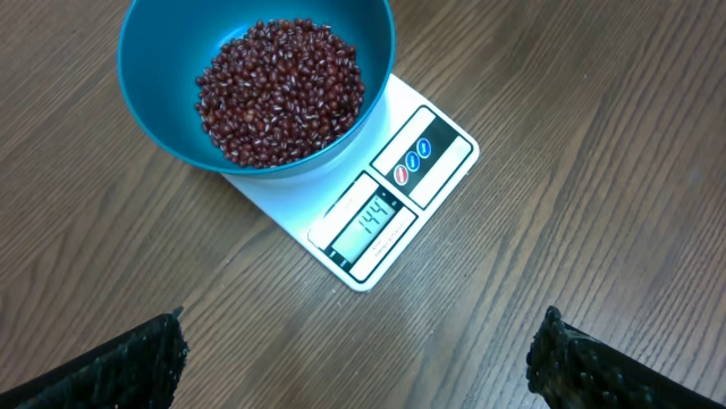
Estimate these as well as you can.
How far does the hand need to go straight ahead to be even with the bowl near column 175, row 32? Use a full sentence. Depth-wise, along the approach, the bowl near column 175, row 32 lies in front of the fingers by 21.1 centimetres.
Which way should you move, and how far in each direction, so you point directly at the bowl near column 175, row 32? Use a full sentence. To aim the arm at the bowl near column 175, row 32, jog it 13.2 centimetres left and 6.8 centimetres up.
